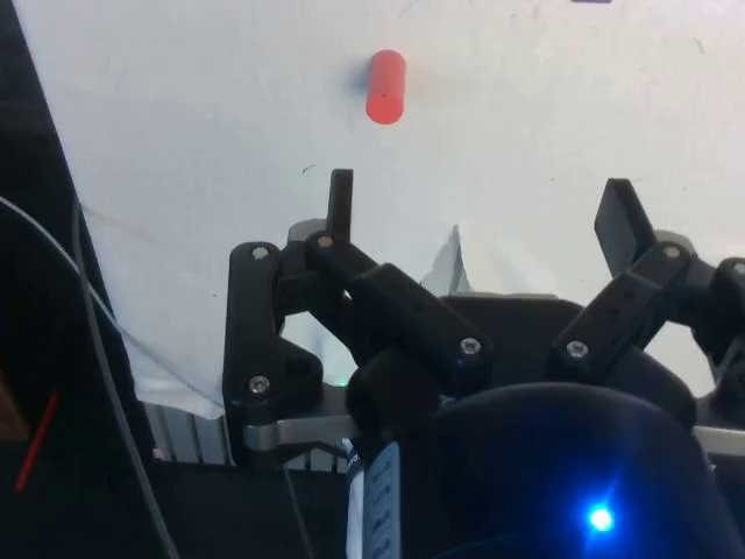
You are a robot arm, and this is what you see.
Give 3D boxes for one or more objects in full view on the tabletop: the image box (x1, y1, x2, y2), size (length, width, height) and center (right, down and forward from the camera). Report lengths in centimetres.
1. red cylinder: [367, 50, 406, 125]; [2.8, 2.8, 6.1]; [1.2, -15.2, 55.3] cm

